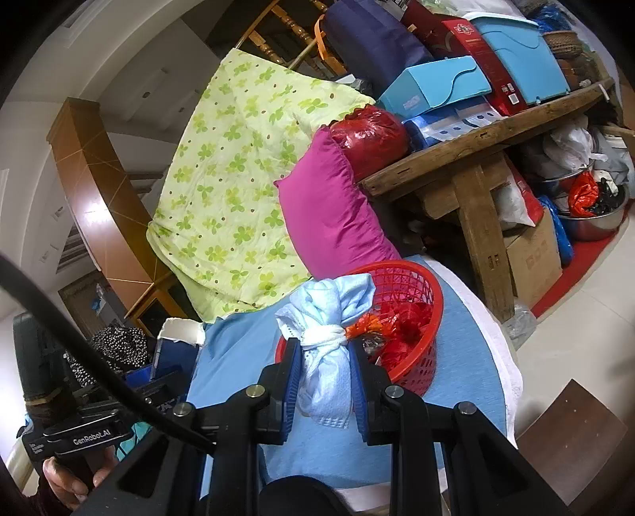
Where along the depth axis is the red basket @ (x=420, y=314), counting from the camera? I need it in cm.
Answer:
22.6cm
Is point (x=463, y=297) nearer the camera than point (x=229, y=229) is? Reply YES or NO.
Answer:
YES
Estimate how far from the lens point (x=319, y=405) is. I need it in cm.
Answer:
10.6cm
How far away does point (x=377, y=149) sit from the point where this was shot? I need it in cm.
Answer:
45.3cm
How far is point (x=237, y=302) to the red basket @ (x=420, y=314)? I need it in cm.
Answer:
112.9cm
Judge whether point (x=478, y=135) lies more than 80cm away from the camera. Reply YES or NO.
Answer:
NO
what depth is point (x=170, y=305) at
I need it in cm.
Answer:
123.9cm
